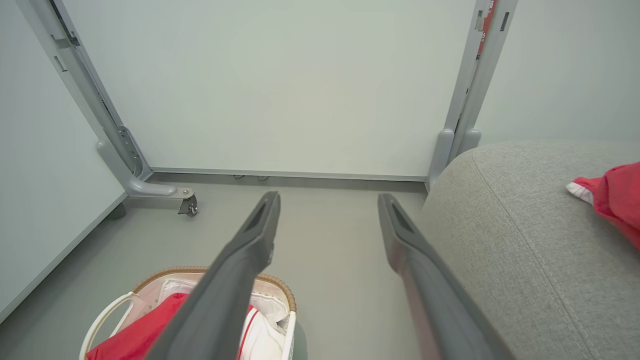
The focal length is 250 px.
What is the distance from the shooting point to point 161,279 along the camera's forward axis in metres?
0.44

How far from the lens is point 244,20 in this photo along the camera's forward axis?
55.0 cm

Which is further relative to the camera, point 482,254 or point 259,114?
point 259,114

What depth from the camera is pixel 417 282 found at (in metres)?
0.07

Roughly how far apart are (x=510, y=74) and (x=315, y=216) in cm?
60.5

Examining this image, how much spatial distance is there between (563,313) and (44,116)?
36.12 inches

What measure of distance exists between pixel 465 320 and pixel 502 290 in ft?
0.84

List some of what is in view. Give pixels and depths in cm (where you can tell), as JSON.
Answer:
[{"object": "red garment", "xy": [617, 197]}, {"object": "seat", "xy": [525, 250], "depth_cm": 24.6}]

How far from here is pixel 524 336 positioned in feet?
0.69

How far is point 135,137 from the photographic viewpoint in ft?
2.57

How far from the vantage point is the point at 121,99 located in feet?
2.32

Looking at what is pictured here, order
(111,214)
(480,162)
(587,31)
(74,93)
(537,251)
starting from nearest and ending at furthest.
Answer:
(537,251)
(480,162)
(587,31)
(74,93)
(111,214)

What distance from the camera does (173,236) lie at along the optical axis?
0.70 metres

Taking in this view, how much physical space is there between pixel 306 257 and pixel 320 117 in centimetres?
37.1

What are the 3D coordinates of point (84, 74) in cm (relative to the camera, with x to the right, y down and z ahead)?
(-63.6, -28.2, 64.0)

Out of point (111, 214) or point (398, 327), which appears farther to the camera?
point (111, 214)

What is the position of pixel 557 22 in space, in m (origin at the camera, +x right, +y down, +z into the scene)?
(0.493, -0.324, 0.479)

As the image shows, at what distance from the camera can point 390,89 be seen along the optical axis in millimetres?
606
